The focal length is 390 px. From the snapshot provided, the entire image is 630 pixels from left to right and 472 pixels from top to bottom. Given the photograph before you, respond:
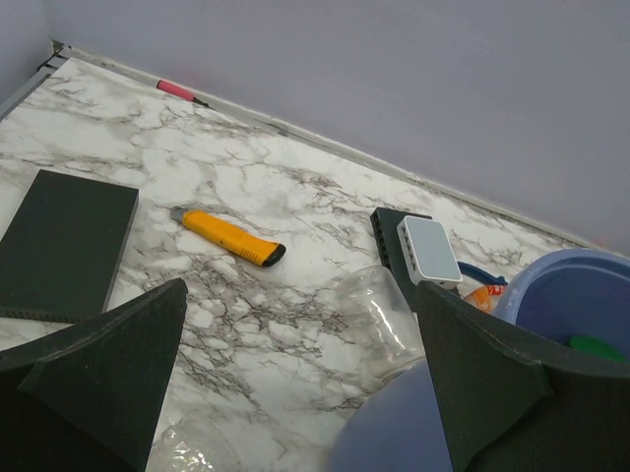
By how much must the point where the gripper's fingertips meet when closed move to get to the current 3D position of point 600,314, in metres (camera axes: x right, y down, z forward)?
(0.208, 0.033, 0.122)

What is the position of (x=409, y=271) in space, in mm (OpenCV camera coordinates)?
(122, 42, 515)

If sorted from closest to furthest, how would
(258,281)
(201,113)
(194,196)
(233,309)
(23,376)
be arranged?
(23,376), (233,309), (258,281), (194,196), (201,113)

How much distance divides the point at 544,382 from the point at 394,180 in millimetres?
631

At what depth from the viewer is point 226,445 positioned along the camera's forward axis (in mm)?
346

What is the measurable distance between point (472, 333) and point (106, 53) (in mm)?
697

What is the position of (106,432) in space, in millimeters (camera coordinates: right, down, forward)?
(-52, 47, 93)

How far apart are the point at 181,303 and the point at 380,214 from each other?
17.81 inches

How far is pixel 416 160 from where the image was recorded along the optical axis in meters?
0.703

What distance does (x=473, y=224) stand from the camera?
68.7 cm

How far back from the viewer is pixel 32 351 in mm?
81

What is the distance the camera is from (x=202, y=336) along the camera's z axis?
395 millimetres

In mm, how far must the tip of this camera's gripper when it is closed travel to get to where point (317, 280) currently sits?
342

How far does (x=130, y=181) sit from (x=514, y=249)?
2.061 ft

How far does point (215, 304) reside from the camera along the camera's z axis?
0.420 metres

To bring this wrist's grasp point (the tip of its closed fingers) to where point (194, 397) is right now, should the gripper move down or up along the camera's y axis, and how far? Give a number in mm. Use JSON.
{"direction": "down", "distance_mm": 128}

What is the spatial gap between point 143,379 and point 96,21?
0.639 metres

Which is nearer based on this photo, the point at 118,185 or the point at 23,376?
the point at 23,376

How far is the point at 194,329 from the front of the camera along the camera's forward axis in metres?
0.396

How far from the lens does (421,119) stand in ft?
2.096

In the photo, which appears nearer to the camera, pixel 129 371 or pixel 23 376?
pixel 23 376

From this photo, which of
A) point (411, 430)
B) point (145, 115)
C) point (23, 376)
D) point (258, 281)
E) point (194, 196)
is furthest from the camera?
point (145, 115)

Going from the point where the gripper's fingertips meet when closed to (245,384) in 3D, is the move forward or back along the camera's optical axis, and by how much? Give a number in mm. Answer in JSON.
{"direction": "forward", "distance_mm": 233}

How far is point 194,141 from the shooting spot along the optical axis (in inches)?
21.72

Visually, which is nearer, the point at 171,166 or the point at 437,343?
the point at 437,343

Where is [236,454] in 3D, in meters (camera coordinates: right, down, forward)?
(-0.074, 0.193, 0.345)

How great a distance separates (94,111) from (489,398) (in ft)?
1.920
